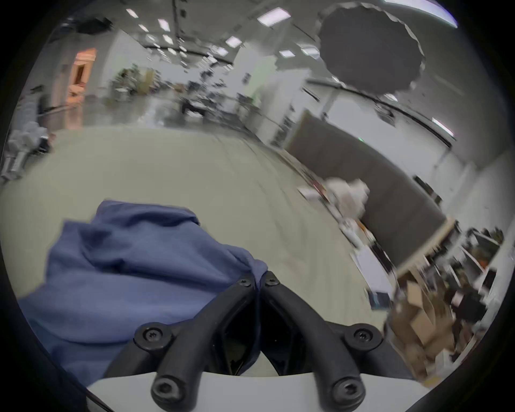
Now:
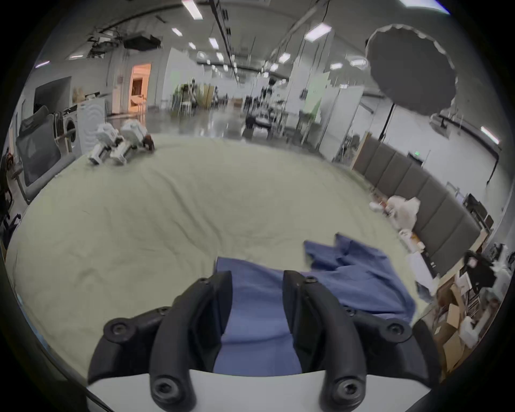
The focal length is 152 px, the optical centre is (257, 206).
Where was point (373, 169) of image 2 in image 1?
[308, 150]
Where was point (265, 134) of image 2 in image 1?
[199, 119]
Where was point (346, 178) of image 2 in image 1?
[275, 161]
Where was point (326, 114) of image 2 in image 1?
[267, 99]
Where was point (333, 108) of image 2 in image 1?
[275, 93]
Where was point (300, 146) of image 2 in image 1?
[237, 131]
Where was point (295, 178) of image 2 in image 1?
[188, 163]
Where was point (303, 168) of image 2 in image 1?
[210, 150]
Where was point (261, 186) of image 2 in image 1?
[127, 180]
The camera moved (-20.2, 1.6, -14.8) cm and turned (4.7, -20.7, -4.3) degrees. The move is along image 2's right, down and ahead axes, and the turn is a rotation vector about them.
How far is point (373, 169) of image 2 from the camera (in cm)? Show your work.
Same point in image 1: (308, 150)
Lens distortion: too large to triangulate
Estimated depth ≈ 92.0 cm
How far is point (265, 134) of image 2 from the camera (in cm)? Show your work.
Same point in image 1: (199, 119)
Lens distortion: too large to triangulate
Estimated depth ≈ 319.3 cm
